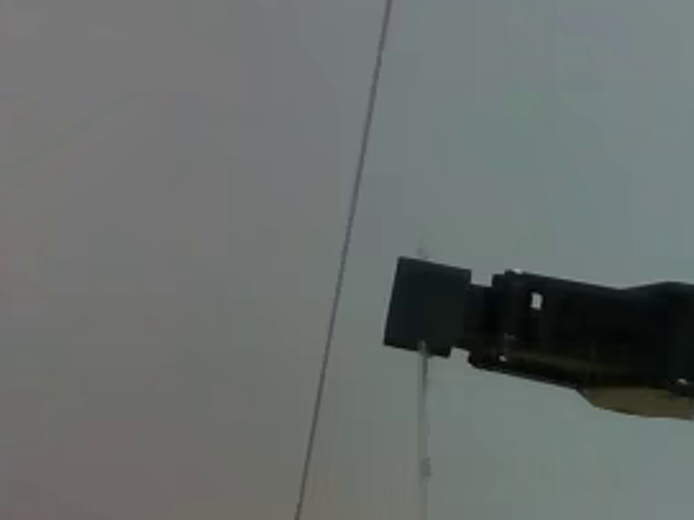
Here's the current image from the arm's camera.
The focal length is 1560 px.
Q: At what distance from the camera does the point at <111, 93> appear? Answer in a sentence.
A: The distance from the camera to the point at <111, 93> is 50.2 cm.
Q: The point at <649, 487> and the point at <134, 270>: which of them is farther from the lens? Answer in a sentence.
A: As for the point at <649, 487> and the point at <134, 270>, the farther away is the point at <649, 487>.
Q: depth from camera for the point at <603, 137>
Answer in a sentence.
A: The range from the camera to the point at <603, 137> is 69.8 cm.
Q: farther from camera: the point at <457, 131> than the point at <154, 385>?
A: yes
